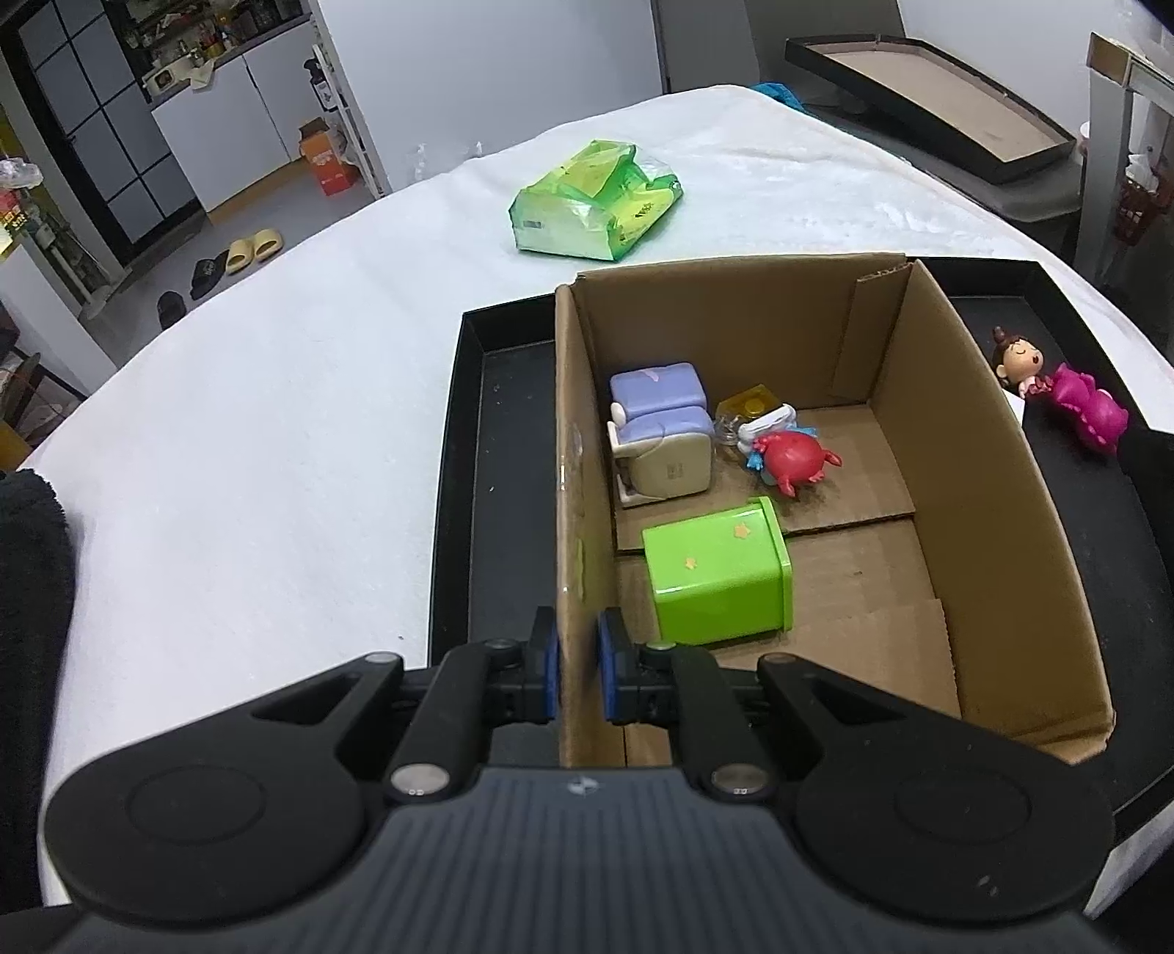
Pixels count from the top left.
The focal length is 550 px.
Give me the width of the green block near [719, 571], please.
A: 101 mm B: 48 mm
B
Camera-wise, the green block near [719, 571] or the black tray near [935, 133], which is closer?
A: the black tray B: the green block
B
